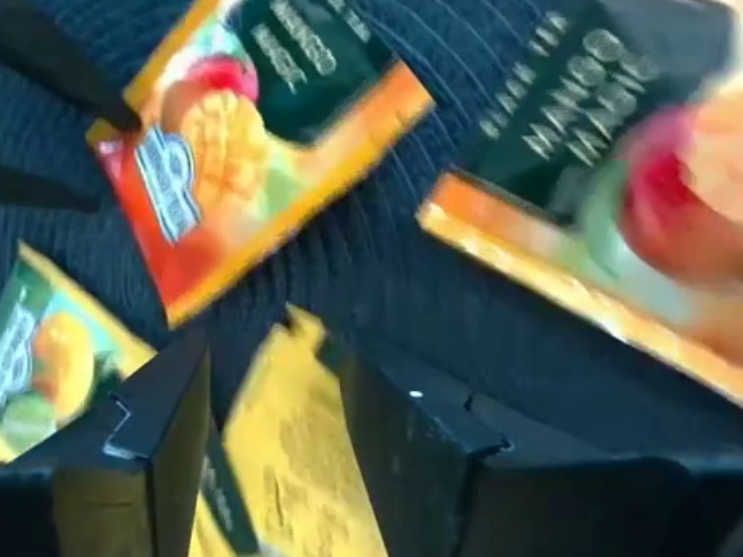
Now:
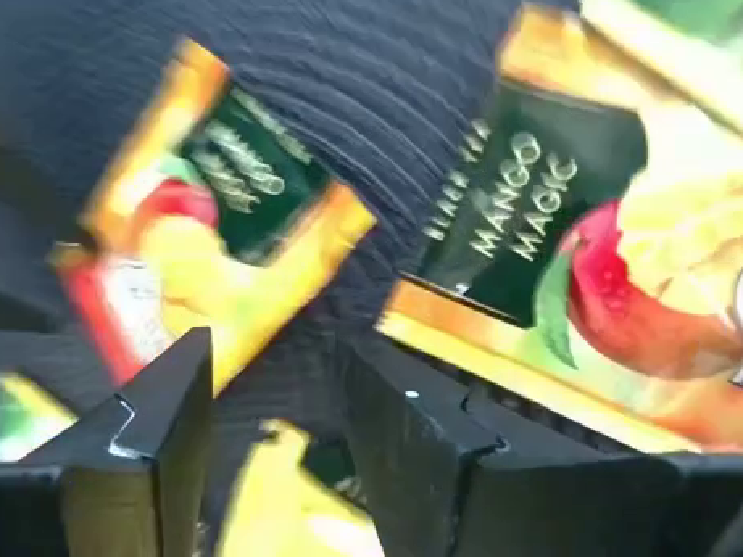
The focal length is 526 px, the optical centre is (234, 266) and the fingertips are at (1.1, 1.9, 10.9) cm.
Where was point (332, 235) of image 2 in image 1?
[386, 119]
